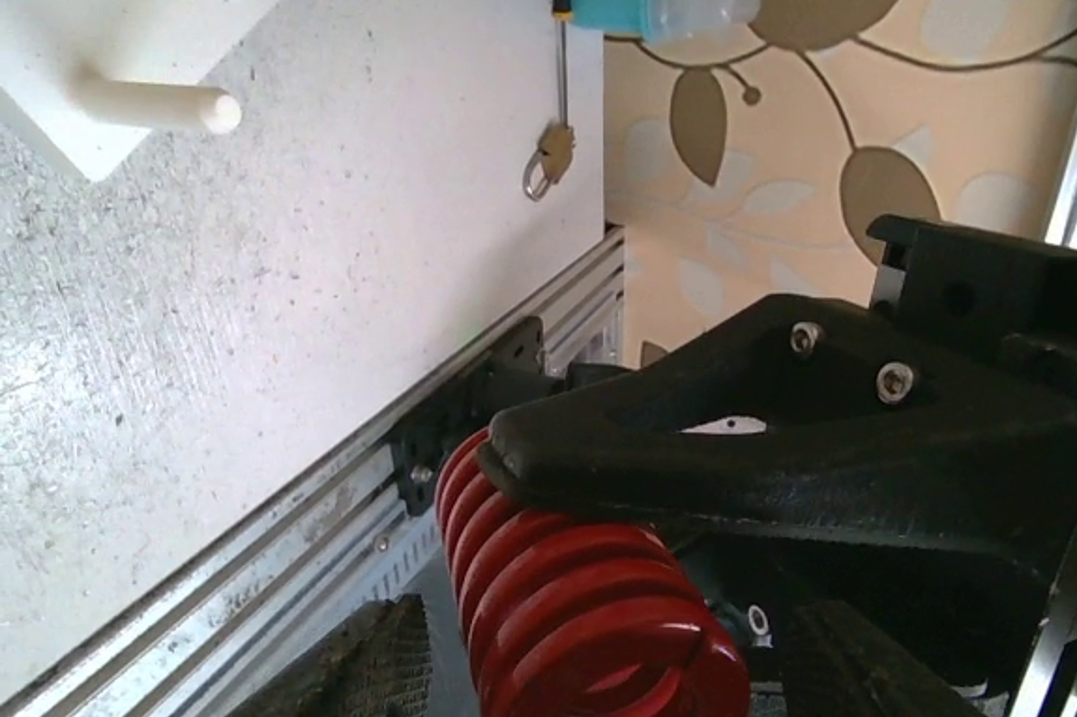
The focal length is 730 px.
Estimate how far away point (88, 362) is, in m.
0.271
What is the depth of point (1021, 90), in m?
0.584
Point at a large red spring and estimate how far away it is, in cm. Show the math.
Pixel: (605, 671)
Edges: (467, 646), (701, 597)
Size in pixels = √((701 - 467)² + (646 - 597)²) = 239 px
True size ≈ 2.8 cm
Distance = focal length × true size / size in pixels = 730 × 2.8 / 239 = 8.6 cm
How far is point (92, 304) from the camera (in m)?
0.269
